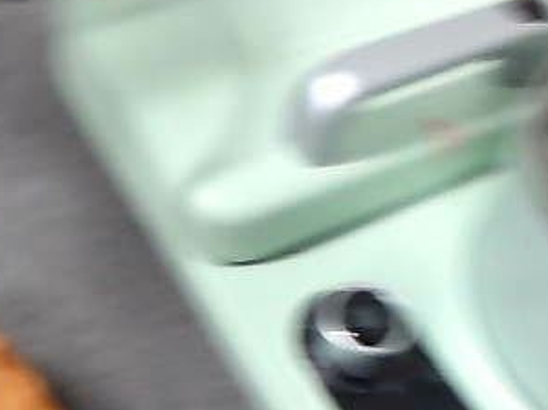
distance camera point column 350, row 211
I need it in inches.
14 inches.
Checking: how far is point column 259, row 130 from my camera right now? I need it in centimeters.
It's roughly 35 centimeters from the lens.
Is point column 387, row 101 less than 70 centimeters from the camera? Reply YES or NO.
YES
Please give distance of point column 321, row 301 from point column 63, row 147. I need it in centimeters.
Best guess: 20 centimeters.
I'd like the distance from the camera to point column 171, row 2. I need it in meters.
0.39 meters from the camera.
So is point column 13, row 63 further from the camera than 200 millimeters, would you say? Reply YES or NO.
YES
